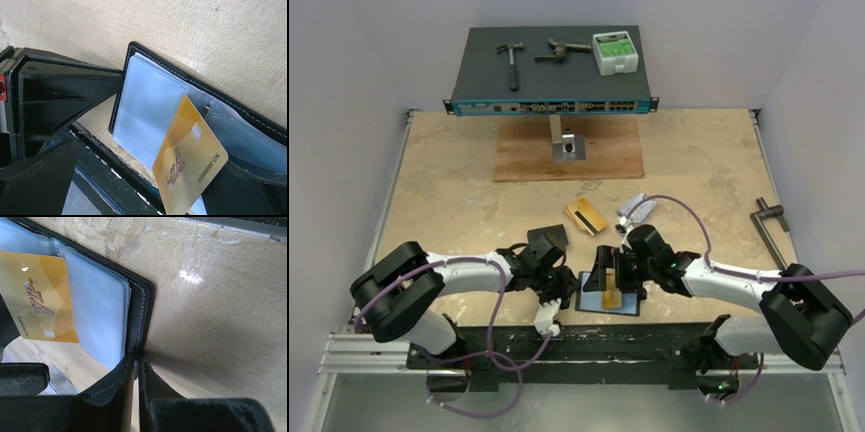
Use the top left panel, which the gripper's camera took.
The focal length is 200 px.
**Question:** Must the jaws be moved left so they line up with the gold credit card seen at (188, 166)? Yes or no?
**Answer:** no

